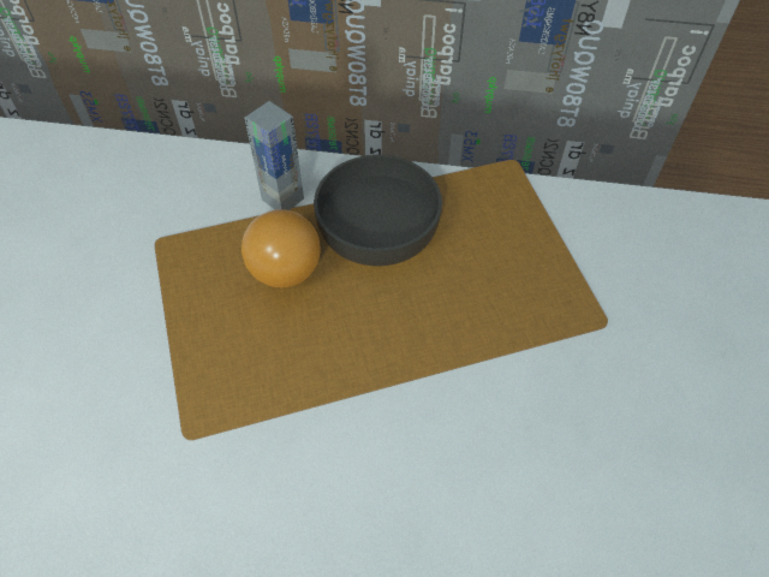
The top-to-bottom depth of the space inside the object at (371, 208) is 24 millimetres.
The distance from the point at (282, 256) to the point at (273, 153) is 96 millimetres.
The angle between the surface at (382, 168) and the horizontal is 83 deg.
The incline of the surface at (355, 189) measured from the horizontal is 0 deg.
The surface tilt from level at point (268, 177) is 90 deg.
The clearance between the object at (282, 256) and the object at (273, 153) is 32 millimetres.
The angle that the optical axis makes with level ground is 55 deg.
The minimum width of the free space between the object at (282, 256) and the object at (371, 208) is 12 millimetres.
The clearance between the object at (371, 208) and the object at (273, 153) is 17 millimetres.
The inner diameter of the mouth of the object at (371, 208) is 111 millimetres.
